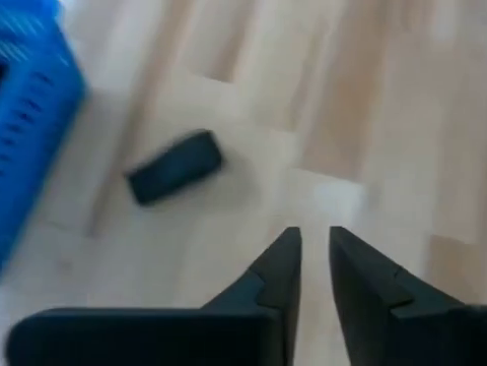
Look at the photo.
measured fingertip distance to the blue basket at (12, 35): 0.196 m
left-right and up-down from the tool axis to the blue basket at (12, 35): left: 0.157 m, up: 0.071 m
